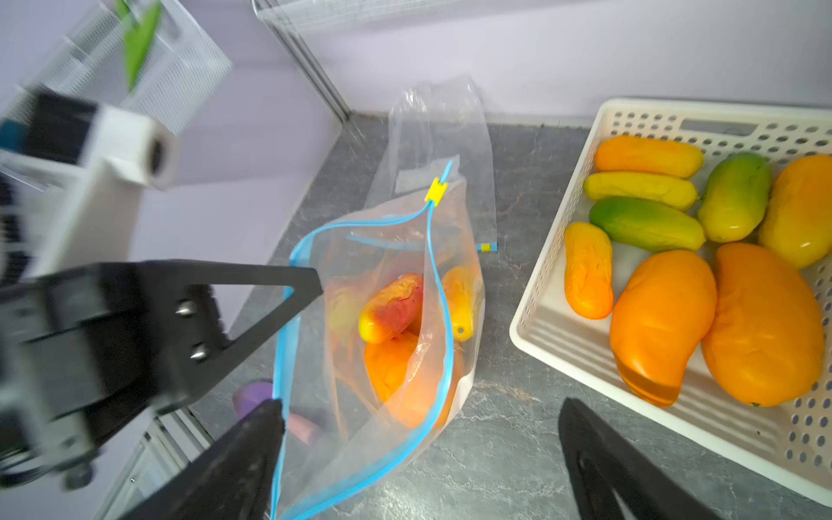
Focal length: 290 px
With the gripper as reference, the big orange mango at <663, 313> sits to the right.
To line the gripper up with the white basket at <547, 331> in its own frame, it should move 169 mm to the right and 169 mm down.
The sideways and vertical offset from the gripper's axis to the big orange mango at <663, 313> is 247 mm to the right and 94 mm down.
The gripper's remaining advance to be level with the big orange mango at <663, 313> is 178 mm.
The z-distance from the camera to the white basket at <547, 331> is 384 mm.
